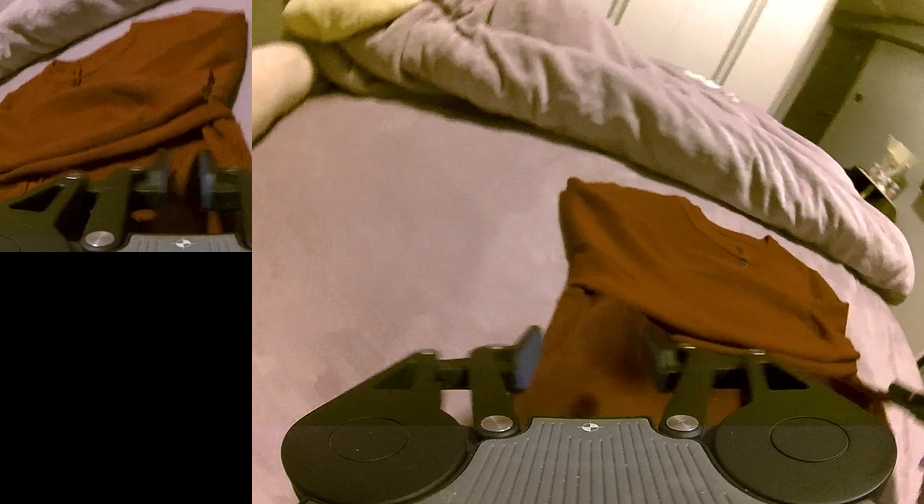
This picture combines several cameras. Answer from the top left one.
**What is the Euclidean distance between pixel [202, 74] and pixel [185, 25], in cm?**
12.1cm.

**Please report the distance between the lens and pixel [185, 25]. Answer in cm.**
34.3cm.

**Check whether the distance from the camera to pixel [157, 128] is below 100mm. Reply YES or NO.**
NO.

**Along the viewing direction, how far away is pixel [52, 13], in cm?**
51.2cm.

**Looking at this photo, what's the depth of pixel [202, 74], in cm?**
25.4cm.

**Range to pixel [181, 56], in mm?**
299mm.

